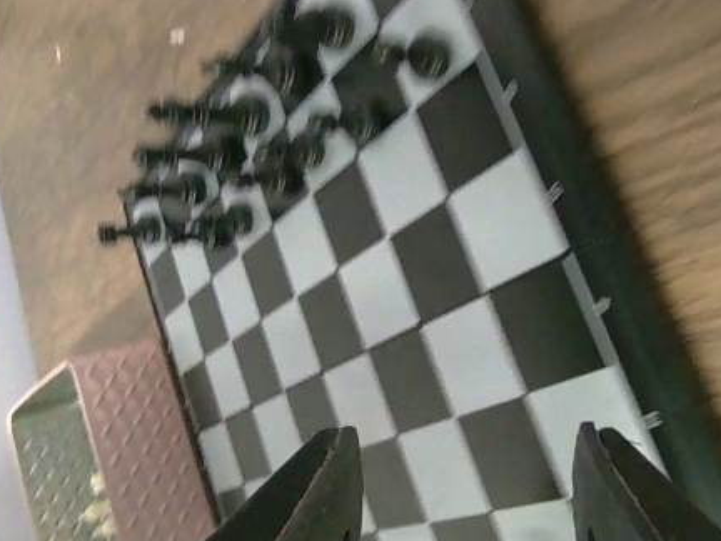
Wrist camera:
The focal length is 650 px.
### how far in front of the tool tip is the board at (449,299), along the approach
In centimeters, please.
11.0 centimeters

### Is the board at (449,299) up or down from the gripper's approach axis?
down

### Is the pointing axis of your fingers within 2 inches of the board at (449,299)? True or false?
true

